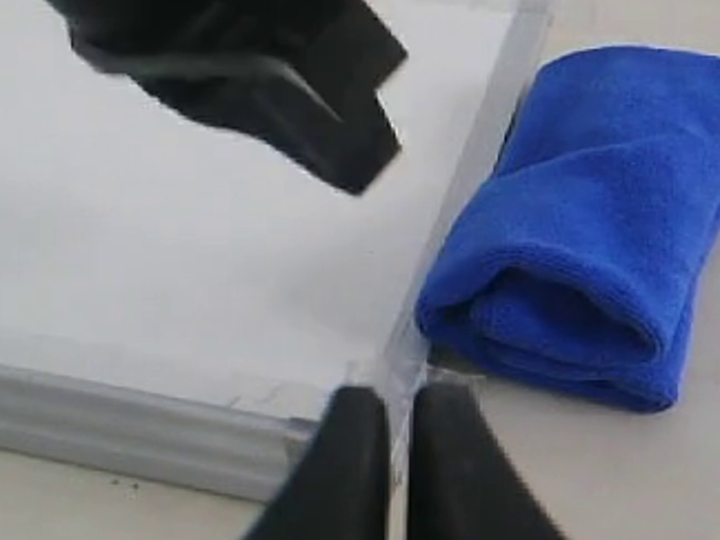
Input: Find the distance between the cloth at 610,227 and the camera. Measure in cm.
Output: About 27.3cm
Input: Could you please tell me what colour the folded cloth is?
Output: Bright blue
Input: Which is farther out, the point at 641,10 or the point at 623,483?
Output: The point at 641,10
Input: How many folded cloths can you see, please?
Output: Just one
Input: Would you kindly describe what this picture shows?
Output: A folded blue cloth lies on a pale surface beside the corner of a white board with a grey frame, with dark gripper parts at the top and bottom of the view.
